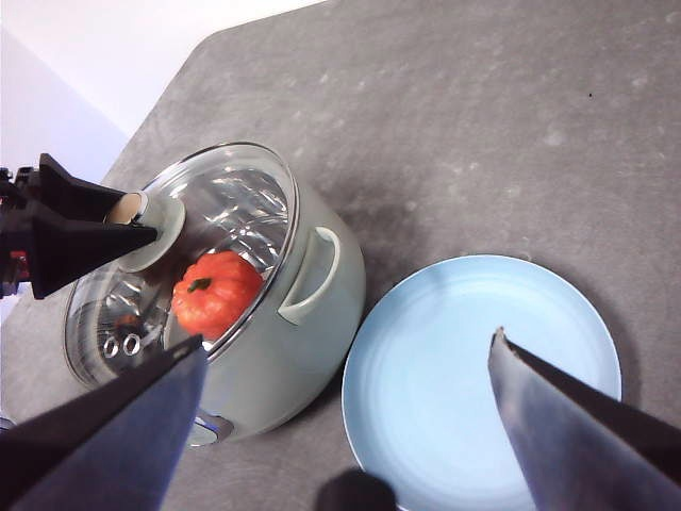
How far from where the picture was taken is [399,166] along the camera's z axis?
52.8cm

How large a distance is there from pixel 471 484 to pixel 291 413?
149 mm

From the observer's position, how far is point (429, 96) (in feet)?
1.851

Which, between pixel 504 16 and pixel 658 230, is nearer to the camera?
pixel 658 230

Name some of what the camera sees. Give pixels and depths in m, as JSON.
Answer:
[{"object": "orange pumpkin", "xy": [215, 295], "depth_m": 0.404}, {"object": "steamer", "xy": [308, 340], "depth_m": 0.363}, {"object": "plate", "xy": [480, 361], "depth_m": 0.372}]

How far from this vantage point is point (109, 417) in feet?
0.276

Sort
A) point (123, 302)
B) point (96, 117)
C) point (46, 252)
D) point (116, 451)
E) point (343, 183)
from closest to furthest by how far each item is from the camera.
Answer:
point (116, 451), point (46, 252), point (123, 302), point (343, 183), point (96, 117)

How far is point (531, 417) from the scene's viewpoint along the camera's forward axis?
4.22 inches

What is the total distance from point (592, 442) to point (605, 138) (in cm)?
40.2

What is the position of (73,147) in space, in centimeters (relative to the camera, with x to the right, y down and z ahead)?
(-76.3, -29.6, 133.7)

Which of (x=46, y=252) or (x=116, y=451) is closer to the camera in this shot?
(x=116, y=451)

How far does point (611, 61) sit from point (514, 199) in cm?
17.2

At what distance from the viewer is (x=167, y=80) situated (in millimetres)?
1189

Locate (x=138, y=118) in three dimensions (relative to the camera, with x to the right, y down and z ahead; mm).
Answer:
(-600, -386, 1376)

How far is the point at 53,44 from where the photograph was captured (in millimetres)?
1191

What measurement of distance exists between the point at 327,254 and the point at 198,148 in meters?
0.492

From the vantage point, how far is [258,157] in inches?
16.88

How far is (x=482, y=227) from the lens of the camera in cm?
43.5
